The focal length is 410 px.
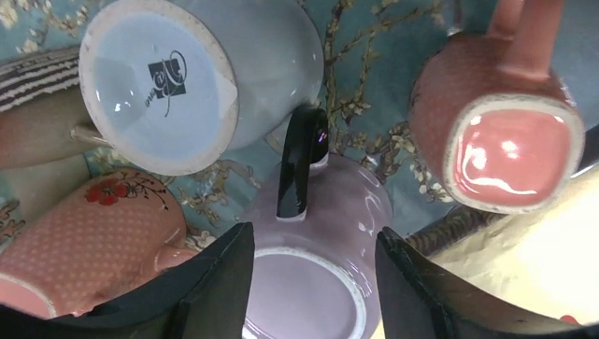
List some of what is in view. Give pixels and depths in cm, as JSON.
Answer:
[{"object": "floral mat", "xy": [377, 14], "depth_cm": 20.9}, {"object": "grey-blue mug", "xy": [202, 74], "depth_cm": 14.4}, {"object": "pink dotted mug", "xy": [87, 248], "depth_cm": 22.8}, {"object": "lilac mug", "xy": [305, 299], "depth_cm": 18.8}]

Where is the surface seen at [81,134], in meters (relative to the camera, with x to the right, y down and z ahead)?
(-0.124, -0.020, 0.232)

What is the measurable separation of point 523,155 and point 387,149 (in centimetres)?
10.5

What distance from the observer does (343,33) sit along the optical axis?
217 millimetres

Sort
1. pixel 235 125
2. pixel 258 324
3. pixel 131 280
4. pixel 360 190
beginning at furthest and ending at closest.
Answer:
1. pixel 131 280
2. pixel 360 190
3. pixel 258 324
4. pixel 235 125

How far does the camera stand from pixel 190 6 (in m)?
0.15

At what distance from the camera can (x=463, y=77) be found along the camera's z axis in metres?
0.15

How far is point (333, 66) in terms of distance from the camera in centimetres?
22.5

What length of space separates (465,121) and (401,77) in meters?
0.09

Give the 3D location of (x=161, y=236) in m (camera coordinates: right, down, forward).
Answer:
(-0.091, 0.045, 0.269)

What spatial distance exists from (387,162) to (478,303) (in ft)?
0.54

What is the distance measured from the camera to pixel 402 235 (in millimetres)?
257

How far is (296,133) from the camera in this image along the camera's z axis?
0.20m

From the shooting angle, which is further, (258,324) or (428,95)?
(258,324)

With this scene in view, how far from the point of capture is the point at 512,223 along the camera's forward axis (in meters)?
0.22

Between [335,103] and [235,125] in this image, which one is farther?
[335,103]

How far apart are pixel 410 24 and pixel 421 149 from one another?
0.248 feet

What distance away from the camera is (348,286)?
0.17 m
